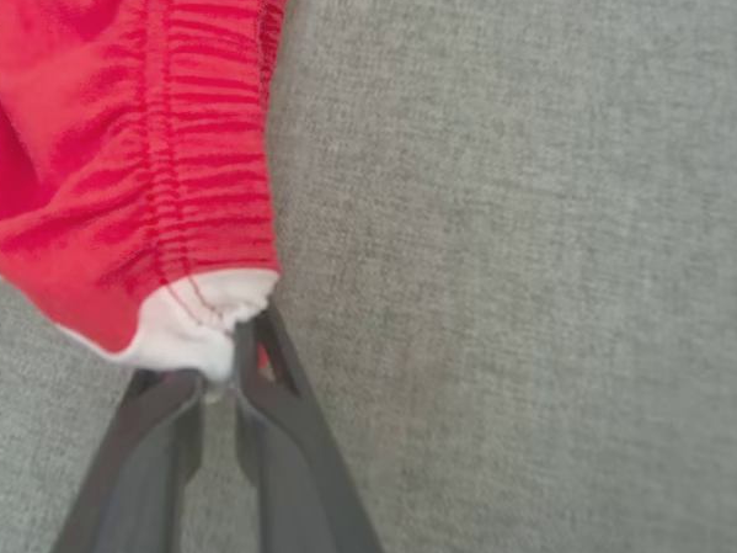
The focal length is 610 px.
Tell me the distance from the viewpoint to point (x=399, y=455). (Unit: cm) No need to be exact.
10 centimetres
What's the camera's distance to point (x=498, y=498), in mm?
102 millimetres
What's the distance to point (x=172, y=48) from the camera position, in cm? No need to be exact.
9 centimetres
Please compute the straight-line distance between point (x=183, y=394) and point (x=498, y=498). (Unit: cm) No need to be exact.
5 centimetres
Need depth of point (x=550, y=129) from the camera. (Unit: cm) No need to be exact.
12 centimetres
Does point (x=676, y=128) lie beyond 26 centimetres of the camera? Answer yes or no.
no
